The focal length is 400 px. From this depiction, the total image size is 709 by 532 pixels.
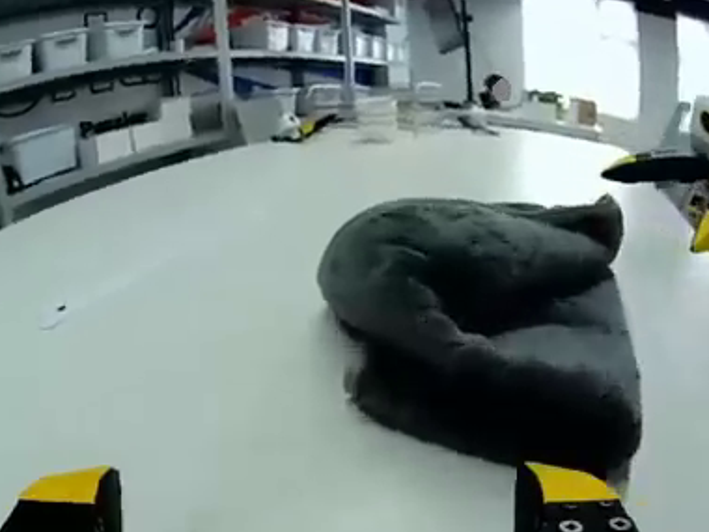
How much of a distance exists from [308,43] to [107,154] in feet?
6.587

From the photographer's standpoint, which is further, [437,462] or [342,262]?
[342,262]

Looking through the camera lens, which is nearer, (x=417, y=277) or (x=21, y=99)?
(x=417, y=277)

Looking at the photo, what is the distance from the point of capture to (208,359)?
228mm

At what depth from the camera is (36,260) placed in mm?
411

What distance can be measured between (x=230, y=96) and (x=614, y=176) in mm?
2411

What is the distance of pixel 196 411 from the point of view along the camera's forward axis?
186 millimetres

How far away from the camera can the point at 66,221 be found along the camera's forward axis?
0.577 meters

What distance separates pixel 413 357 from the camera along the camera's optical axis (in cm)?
18.1

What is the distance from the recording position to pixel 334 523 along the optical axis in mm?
131

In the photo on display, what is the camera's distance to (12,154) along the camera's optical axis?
4.677ft

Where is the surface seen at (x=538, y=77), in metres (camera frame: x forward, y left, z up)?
(5.038, -2.819, 2.870)

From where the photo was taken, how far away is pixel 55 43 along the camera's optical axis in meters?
1.369

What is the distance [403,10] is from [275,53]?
9.953 feet

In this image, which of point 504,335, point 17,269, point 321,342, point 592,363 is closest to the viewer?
point 592,363

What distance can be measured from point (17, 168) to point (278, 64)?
271.4 cm

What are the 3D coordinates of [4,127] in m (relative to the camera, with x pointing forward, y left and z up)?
(1.554, 2.035, 0.900)

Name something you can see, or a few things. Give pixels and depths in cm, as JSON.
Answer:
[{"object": "white desk", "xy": [84, 357], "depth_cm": 22.4}, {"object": "towel", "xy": [495, 320], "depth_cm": 18.4}]
